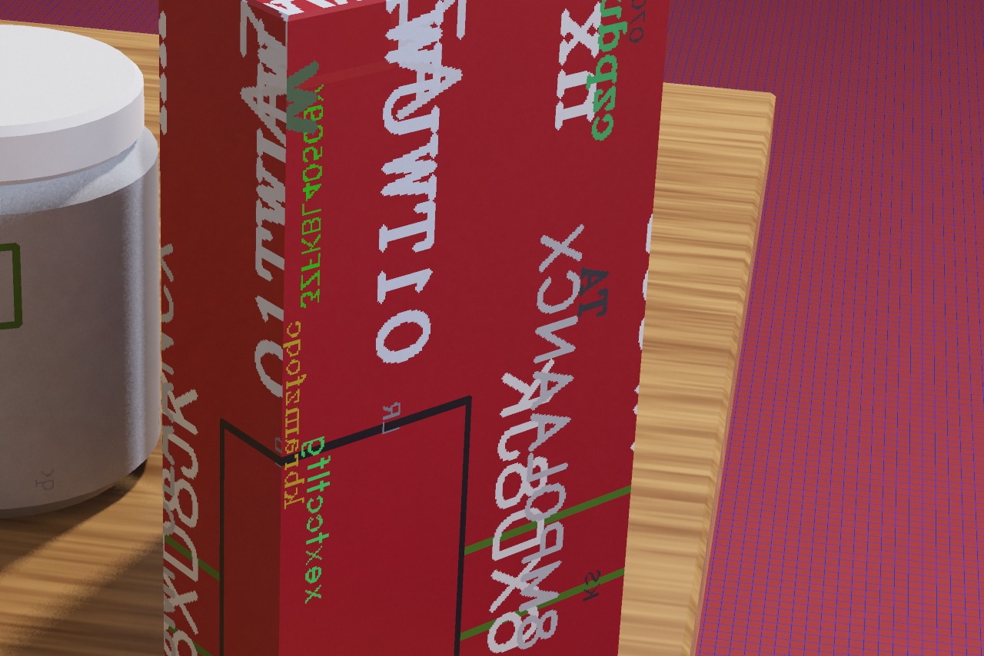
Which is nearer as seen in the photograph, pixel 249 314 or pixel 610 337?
pixel 249 314

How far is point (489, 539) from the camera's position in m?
0.521

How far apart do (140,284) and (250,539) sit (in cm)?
16.1

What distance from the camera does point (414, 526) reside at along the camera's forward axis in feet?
1.657

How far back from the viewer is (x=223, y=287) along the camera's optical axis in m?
0.476

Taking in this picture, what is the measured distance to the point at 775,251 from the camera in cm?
305.6

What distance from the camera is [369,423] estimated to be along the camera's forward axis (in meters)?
0.487

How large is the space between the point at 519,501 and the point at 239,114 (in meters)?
0.110

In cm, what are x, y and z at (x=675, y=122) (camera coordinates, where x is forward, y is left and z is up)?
(92.1, -6.6, 7.4)

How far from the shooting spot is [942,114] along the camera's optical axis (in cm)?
351.9

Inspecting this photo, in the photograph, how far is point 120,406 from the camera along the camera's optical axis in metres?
0.642

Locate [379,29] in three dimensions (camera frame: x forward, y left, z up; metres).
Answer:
(0.453, 0.020, 0.053)

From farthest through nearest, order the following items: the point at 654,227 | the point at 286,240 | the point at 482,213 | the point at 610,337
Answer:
the point at 654,227
the point at 610,337
the point at 482,213
the point at 286,240

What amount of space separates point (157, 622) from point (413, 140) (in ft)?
0.588

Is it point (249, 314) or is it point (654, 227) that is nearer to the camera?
point (249, 314)

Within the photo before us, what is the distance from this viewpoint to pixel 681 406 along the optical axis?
71.5 cm

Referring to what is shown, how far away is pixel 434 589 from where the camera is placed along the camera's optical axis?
515 mm

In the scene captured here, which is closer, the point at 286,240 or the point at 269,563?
the point at 286,240

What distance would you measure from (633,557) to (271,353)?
193 millimetres

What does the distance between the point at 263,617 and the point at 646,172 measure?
0.380 ft

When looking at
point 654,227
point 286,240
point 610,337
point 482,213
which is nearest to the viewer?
point 286,240

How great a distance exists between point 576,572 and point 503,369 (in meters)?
0.059

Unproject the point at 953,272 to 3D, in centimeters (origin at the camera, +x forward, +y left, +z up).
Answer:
(302.4, -54.2, 6.5)
